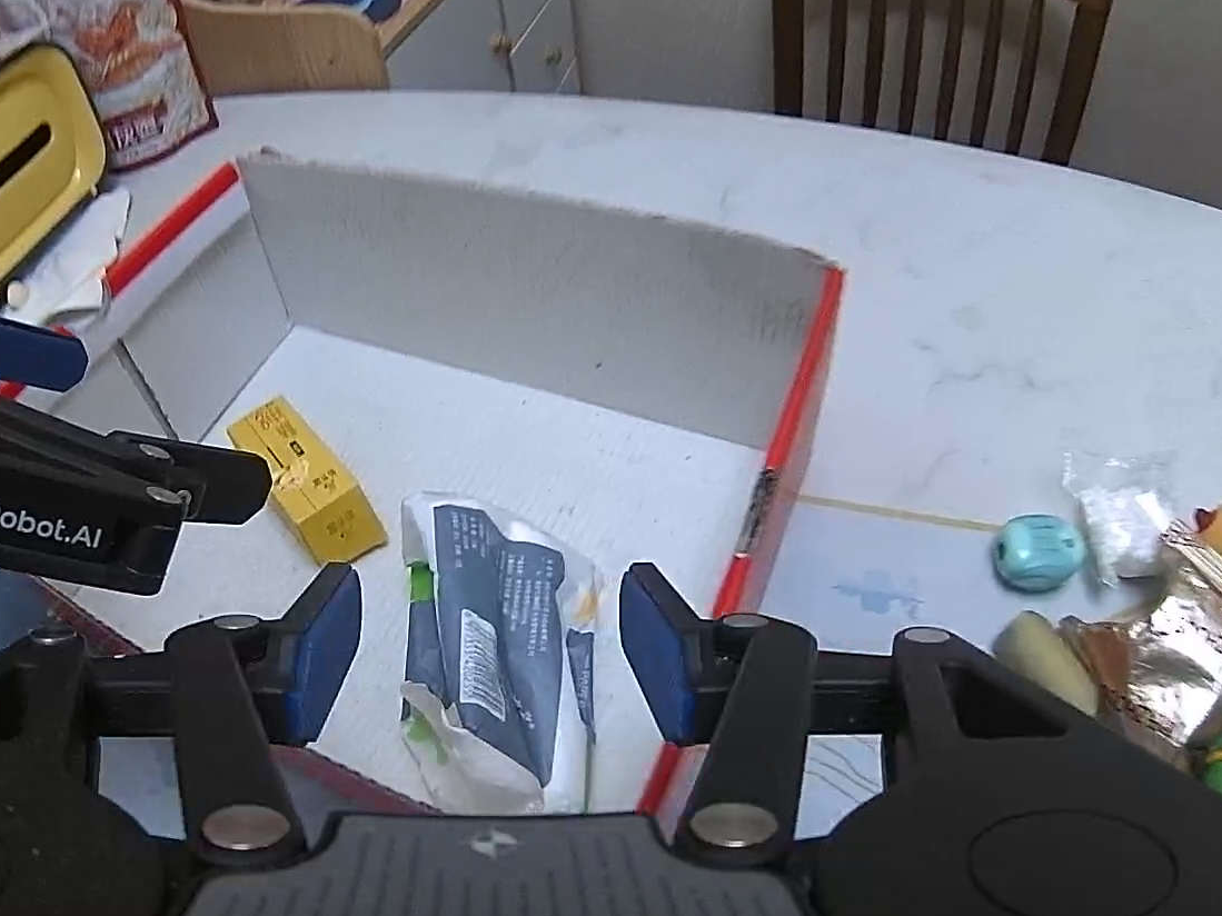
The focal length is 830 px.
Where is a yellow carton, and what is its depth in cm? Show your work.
Position in the image: (317, 493)
Opposite edges: (277, 505), (339, 461)
Apparent size = √((339 − 277)² + (505 − 461)²) = 76 px
Actual size ≈ 3.1 cm
Depth = focal length × actual size / apparent size = 830 × 3.1 / 76 = 33.9 cm
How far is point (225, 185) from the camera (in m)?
0.369
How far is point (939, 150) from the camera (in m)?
0.480
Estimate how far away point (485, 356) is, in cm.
38.9
